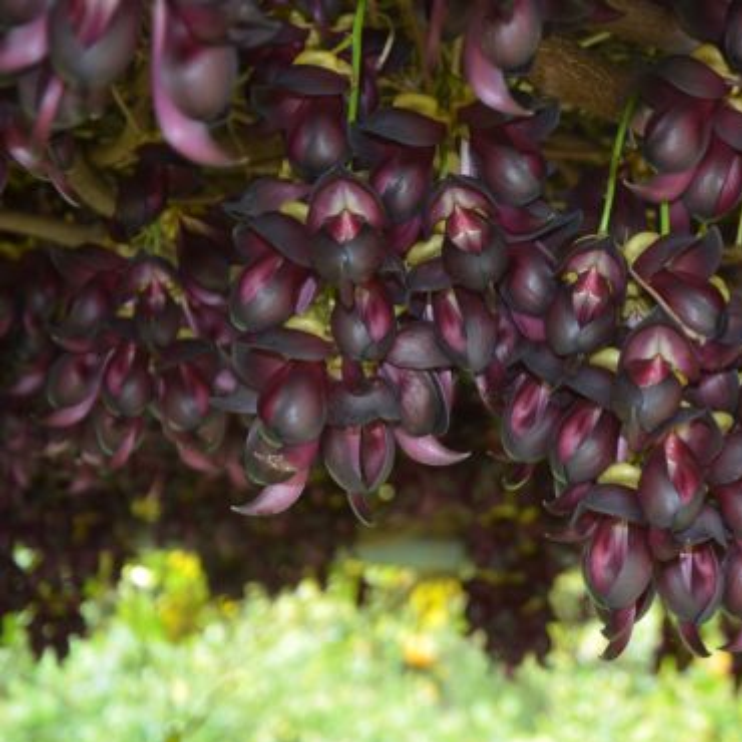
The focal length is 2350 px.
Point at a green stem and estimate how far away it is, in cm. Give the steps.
Location: (614, 163)
Endpoints: (600, 233), (632, 95)
Span in the image = sqrt((632 - 600)^2 + (233 - 95)^2) = 142 px
True span ≈ 5.3 cm
Distance from the camera = focal length * true span / span in the image = 2350 * 5.3 / 142 = 87.7 cm
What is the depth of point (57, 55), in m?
0.694
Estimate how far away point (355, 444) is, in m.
0.863
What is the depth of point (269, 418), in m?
0.838
